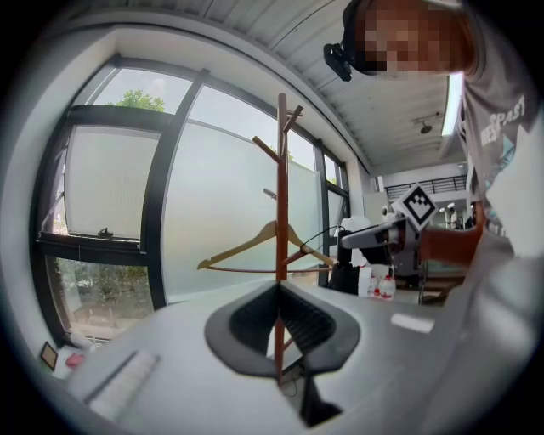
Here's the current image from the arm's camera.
Operator: how far is the pole located at x=280, y=196 from the spot at pixel x=330, y=131 in real life
Answer in metres.
Robot: 1.84 meters.
Operator: Checking: how far is the spot at pixel x=235, y=132 from the spot at pixel x=263, y=117? Answer in metres.
Robot: 0.48 meters.
Operator: Which of the spot at pixel x=330, y=131 and the pole located at x=280, y=196 is at the front, depth-wise?
Robot: The pole located at x=280, y=196.
Operator: From the camera's point of view, which is nearer: the spot at pixel x=263, y=117 or the spot at pixel x=321, y=226?
Robot: The spot at pixel x=263, y=117.
